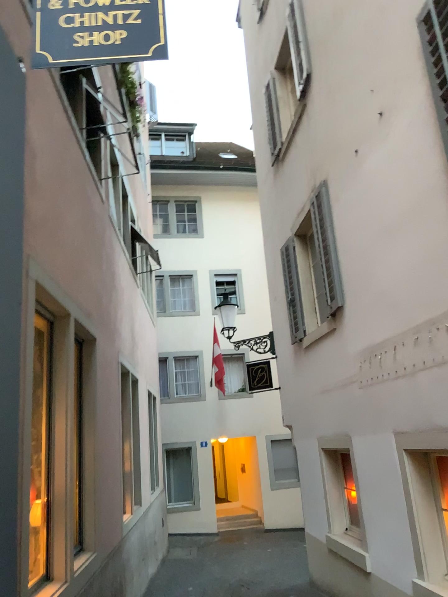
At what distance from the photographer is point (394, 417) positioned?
171 inches

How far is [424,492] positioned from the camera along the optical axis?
416cm

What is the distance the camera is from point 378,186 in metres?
4.48

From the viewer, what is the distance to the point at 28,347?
2781 millimetres

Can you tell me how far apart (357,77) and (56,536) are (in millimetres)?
4880

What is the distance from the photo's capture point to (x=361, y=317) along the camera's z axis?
494cm

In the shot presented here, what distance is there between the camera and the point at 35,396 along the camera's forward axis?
13.0 feet

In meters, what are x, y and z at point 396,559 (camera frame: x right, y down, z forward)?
(1.52, 2.34, 4.36)

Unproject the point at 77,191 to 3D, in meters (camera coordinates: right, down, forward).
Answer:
(-1.44, -1.00, 4.92)

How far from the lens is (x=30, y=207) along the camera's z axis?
3357mm

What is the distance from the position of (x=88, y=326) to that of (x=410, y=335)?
2.95 metres

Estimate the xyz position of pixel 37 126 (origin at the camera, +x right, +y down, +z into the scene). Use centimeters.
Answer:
(-134, -120, 359)

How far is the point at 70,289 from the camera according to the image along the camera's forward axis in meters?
4.36

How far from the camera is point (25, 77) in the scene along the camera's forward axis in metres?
3.44

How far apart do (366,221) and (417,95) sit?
1.32 m

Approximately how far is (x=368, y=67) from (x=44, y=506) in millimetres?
4706
